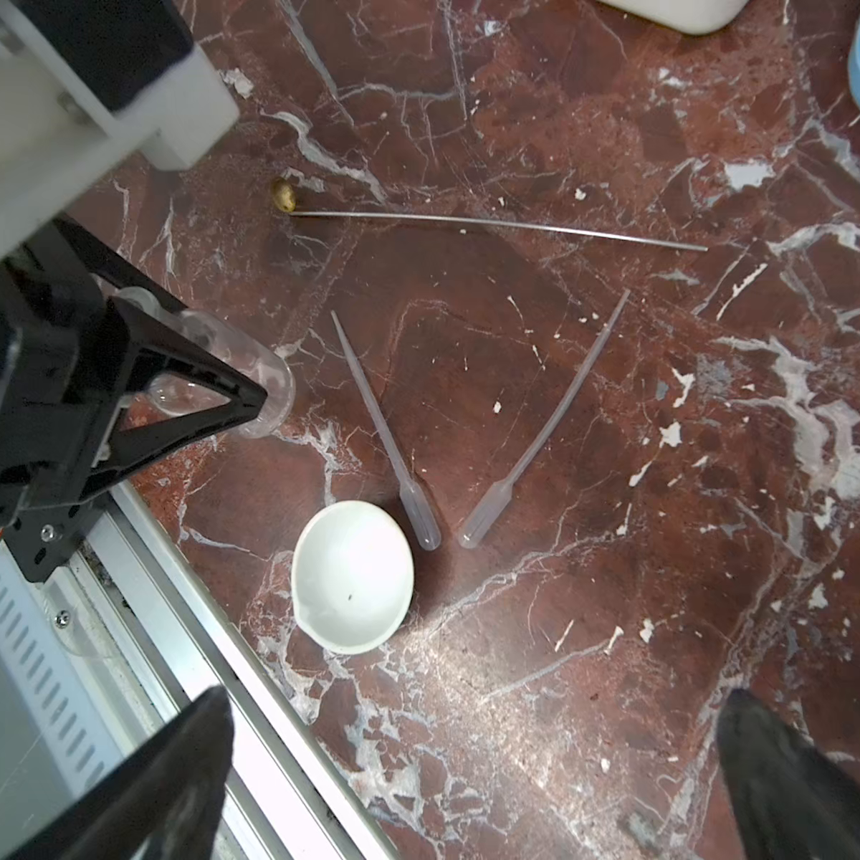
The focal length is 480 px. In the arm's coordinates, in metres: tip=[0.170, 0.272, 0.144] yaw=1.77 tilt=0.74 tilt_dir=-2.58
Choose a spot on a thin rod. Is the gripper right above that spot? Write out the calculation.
Thin rod: pixel (393, 216)
Spot straight below the gripper: (555, 616)
Offset right in the picture ≈ -0.083 m
Offset up in the picture ≈ 0.204 m
Picture right, in the arm's axes = (cos(yaw), sin(yaw)) = (cos(1.77), sin(1.77)) = (-0.198, 0.980)
Picture up, in the arm's axes = (-sin(yaw), cos(yaw)) = (-0.980, -0.198)
Move = offset right × picture right + offset up × picture up = -0.083 × (-0.198, 0.980) + 0.204 × (-0.980, -0.198) = (-0.183, -0.122) m
New position = tip + move = (0.170, 0.272) + (-0.183, -0.122) = (-0.013, 0.150) m
Length of the move = √((-0.183)² + (-0.122)²) = 0.220 m
Lined up (within 0.02 m)? 0.220 ≥ 0.02, so no
